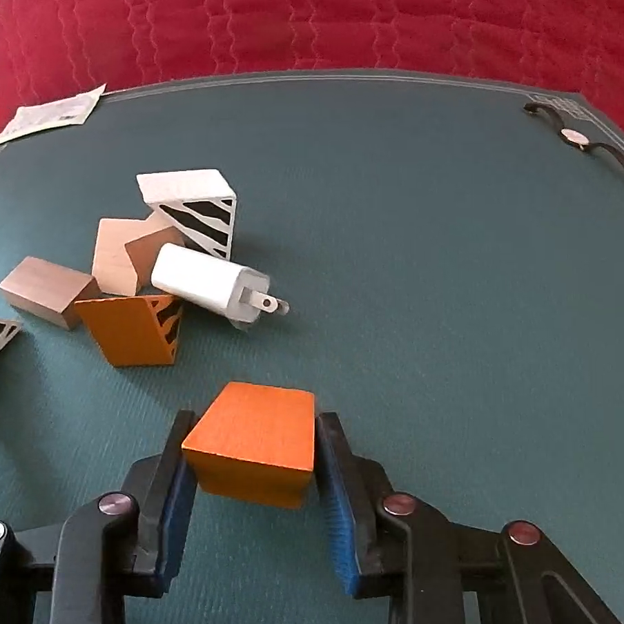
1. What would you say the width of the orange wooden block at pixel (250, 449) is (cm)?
about 3.2 cm
